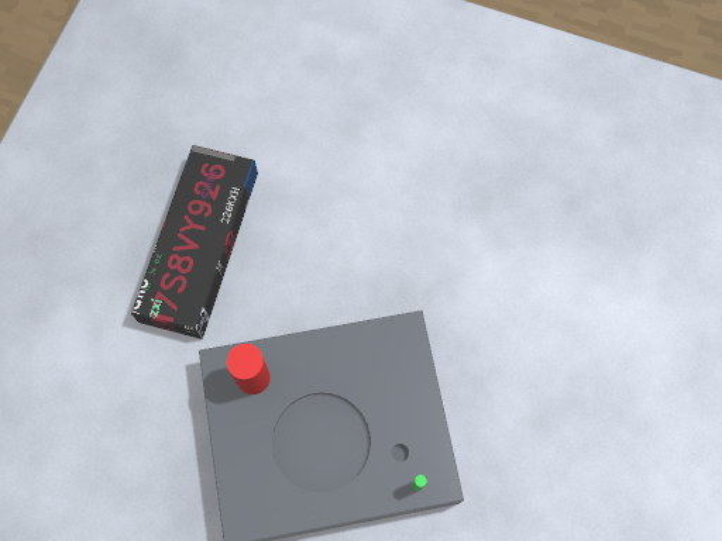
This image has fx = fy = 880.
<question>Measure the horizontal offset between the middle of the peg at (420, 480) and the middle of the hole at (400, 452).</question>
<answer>roughly 1.5cm</answer>
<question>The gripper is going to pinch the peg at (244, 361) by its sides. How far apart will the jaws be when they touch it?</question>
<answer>roughly 1.5cm</answer>
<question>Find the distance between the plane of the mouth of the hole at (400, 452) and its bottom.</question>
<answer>roughly 0.5cm</answer>
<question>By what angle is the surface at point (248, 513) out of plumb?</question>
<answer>roughly 90°</answer>
